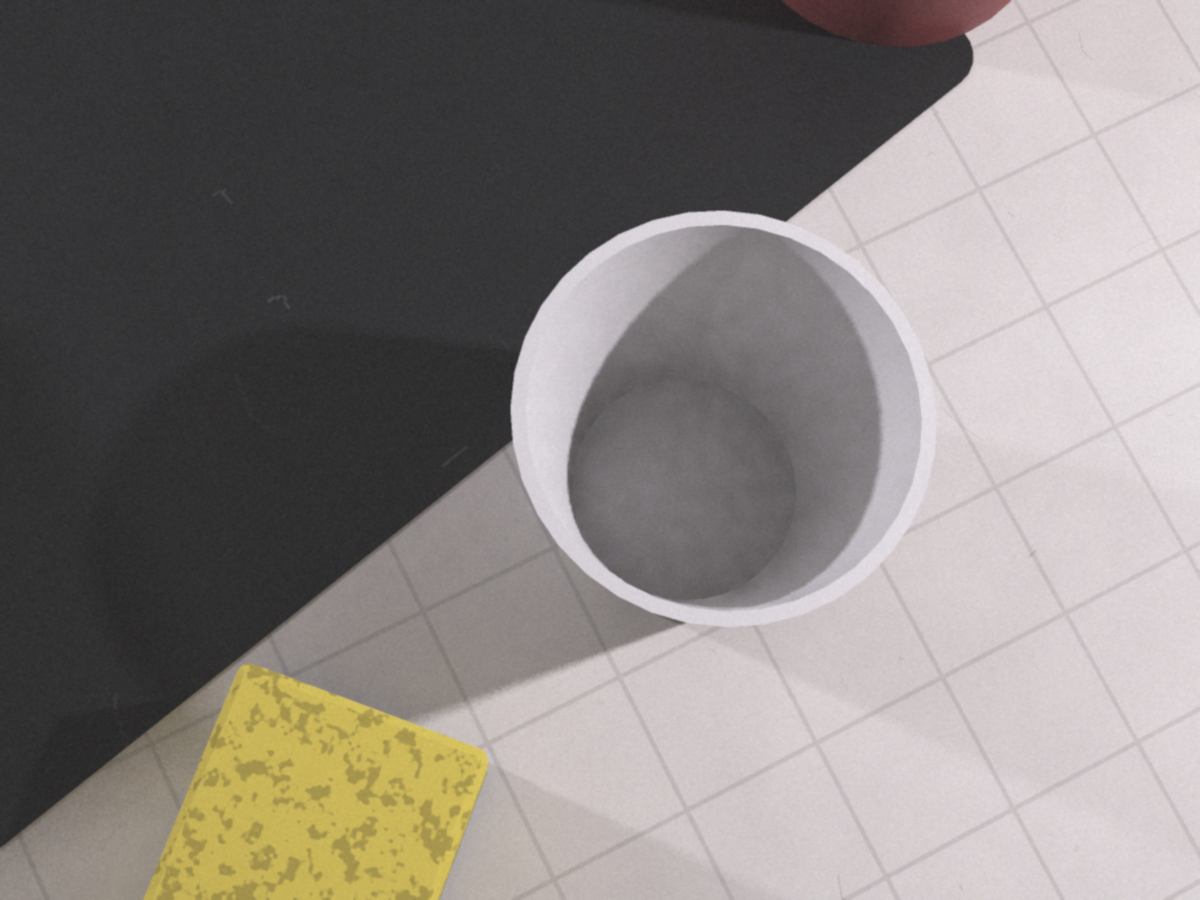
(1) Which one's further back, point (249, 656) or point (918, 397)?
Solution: point (249, 656)
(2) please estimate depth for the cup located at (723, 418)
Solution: about 440 millimetres
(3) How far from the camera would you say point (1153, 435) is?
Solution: about 450 millimetres
